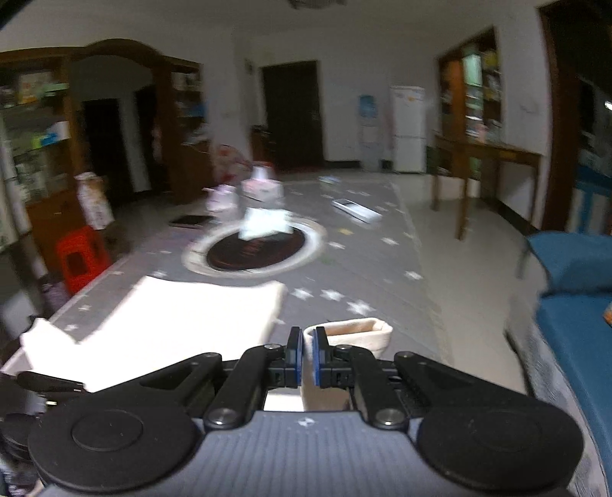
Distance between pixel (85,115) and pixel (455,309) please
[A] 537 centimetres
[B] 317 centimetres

[A] 537 centimetres

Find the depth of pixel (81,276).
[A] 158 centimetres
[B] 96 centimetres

[A] 158 centimetres

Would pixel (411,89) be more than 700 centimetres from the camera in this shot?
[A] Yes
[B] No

[B] No

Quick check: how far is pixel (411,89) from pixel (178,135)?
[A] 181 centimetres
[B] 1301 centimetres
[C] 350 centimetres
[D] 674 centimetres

[C] 350 centimetres

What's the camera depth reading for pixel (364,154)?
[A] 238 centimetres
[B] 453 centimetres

[B] 453 centimetres

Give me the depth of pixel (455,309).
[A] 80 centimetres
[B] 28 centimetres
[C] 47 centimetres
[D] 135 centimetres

[D] 135 centimetres

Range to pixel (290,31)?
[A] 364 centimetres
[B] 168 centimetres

[A] 364 centimetres

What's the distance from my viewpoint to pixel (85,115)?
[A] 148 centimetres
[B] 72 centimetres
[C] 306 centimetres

[C] 306 centimetres

